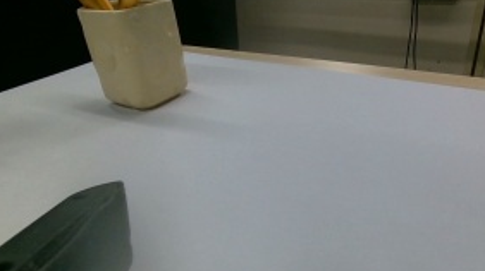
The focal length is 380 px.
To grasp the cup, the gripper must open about 4 inches.
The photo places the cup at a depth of 15 inches.
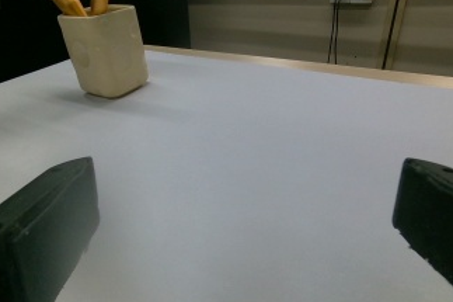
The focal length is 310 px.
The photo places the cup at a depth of 15 inches.
